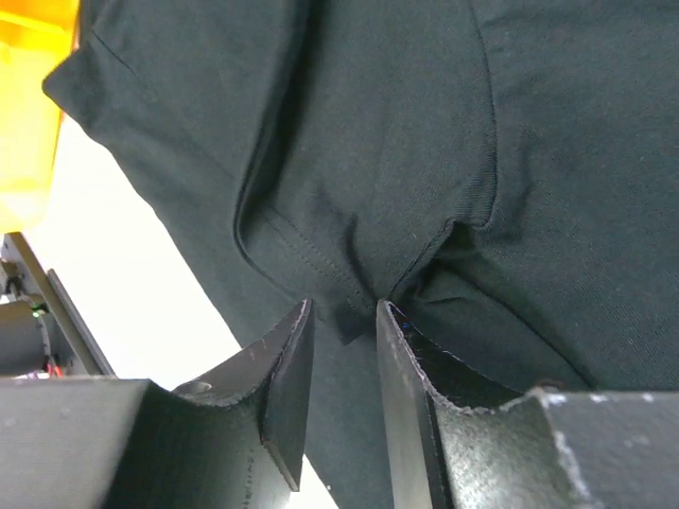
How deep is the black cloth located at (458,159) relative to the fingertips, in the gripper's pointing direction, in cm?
2.5

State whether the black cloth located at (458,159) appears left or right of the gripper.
right

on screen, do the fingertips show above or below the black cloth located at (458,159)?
below

